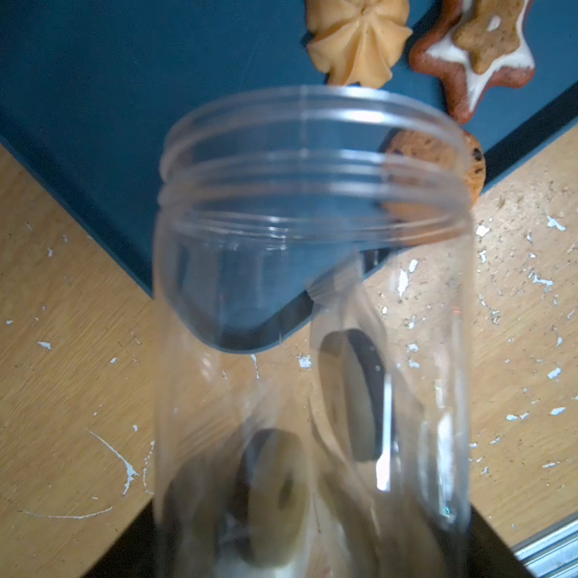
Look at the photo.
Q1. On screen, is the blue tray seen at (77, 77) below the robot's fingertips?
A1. no

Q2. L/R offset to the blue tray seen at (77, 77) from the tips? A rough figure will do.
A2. 0.09m to the left

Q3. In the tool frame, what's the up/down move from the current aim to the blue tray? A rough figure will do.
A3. 0.10m up

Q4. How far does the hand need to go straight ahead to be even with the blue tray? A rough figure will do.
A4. 0.10m

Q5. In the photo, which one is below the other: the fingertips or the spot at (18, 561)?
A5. the spot at (18, 561)

